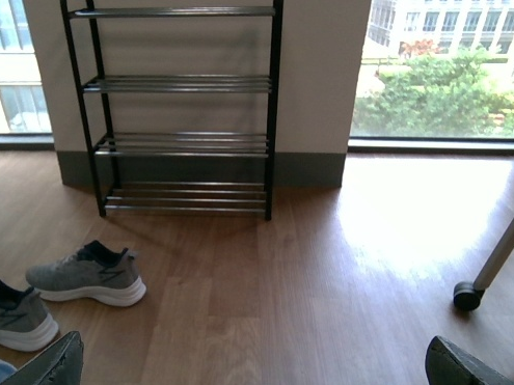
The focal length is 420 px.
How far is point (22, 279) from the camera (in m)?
0.946
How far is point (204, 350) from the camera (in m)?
0.767
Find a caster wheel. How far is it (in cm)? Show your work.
Position in the image: (466, 296)
Opposite edges: (468, 282), (468, 310)
Size in pixels = 310 - 282 = 28 px
Real size: about 5.8 cm
Distance from the camera = focal length * real size / size in pixels = 420 * 5.8 / 28 = 87.0 cm
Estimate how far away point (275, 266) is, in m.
0.989
